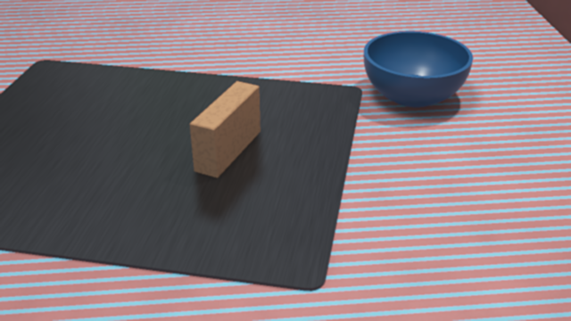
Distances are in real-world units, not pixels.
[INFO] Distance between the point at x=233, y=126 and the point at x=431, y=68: 21.6 cm
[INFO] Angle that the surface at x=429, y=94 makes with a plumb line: 20°
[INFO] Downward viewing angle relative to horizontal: 34°
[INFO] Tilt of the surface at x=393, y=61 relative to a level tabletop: 56°
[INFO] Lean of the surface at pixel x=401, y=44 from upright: 10°
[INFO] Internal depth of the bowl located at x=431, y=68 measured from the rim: 3.5 cm
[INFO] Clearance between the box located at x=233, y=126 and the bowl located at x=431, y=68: 10.1 cm
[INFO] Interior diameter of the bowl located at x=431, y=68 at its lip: 8.6 cm
